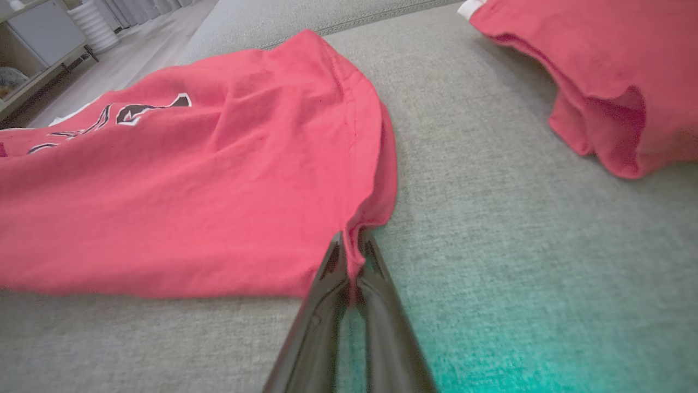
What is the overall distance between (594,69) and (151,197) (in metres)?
0.192

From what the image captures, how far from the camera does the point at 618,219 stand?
0.087 m

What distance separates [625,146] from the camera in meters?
0.090

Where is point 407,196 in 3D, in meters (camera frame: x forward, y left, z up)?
(0.108, -0.023, 0.009)

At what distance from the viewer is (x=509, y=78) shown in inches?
5.45

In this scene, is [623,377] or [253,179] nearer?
[623,377]

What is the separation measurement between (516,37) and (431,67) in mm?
48

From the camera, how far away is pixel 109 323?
10.5 cm

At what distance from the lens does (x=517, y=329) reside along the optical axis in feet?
0.249

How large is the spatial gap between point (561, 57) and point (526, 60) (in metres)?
0.054

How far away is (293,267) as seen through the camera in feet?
0.315

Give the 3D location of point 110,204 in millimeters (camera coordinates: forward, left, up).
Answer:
(131, 118, 7)

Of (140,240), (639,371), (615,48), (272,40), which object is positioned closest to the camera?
(639,371)

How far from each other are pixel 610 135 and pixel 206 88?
0.721 ft

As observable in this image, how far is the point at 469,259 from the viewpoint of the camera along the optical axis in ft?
0.293

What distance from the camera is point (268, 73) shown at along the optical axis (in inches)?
6.61

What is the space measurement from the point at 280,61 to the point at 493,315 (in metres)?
0.185

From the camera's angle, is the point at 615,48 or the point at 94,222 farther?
the point at 94,222

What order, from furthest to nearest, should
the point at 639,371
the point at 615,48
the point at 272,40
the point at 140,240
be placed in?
the point at 272,40 → the point at 140,240 → the point at 615,48 → the point at 639,371

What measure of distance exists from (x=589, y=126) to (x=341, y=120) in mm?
100

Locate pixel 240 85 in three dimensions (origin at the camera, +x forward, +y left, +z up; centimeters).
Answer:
(15.7, 6.4, 7.9)

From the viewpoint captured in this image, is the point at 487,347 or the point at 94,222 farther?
the point at 94,222

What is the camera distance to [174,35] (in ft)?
6.581
